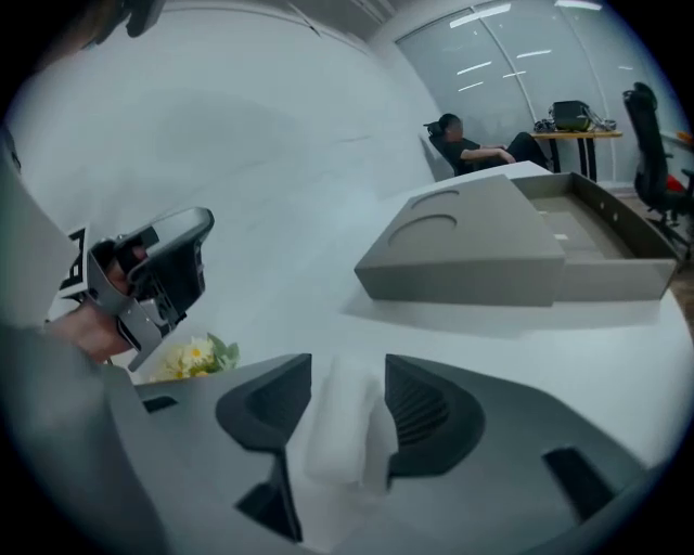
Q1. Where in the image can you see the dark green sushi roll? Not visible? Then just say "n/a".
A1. n/a

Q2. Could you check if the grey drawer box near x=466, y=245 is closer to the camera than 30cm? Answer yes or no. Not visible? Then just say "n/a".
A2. Yes.

